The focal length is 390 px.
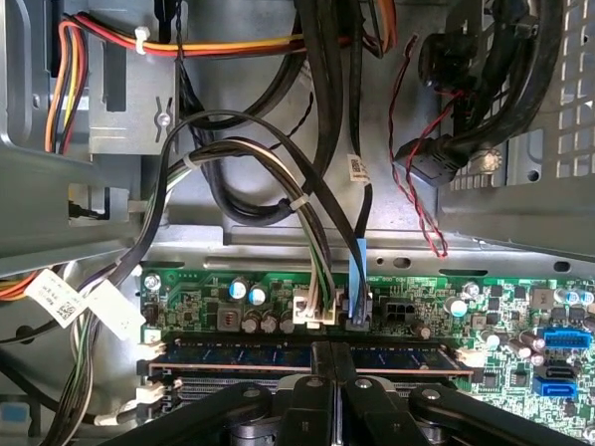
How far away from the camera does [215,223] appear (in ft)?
0.663

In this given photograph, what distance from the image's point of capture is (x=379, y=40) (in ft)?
0.535

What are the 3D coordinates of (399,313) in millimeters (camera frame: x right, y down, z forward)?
(49, 43, 187)

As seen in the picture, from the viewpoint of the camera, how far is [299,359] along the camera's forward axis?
0.174m

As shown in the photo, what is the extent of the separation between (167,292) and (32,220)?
86 millimetres

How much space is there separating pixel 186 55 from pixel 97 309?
0.355 feet

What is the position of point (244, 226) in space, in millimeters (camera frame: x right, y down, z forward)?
(-27, 2, 202)

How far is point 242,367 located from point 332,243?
0.237 ft

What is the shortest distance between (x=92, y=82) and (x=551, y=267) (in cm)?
22.7

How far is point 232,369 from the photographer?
168 mm

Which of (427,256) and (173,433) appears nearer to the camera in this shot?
(173,433)

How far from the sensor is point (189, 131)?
0.639 feet

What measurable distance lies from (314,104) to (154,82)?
8.1cm

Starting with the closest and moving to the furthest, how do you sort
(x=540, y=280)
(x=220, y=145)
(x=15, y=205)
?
1. (x=15, y=205)
2. (x=220, y=145)
3. (x=540, y=280)

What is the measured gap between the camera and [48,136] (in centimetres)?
17.8

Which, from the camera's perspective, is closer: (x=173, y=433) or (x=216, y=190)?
(x=173, y=433)

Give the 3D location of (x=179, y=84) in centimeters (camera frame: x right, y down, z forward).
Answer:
(-4.3, -5.0, 14.5)

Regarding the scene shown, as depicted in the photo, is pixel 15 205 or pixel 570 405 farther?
pixel 570 405

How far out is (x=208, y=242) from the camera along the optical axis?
196 mm

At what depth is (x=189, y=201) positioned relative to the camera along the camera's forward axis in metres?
0.203

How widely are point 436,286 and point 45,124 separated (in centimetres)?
20.3

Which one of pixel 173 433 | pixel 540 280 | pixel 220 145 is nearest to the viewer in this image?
pixel 173 433

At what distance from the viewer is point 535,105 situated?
0.111 m
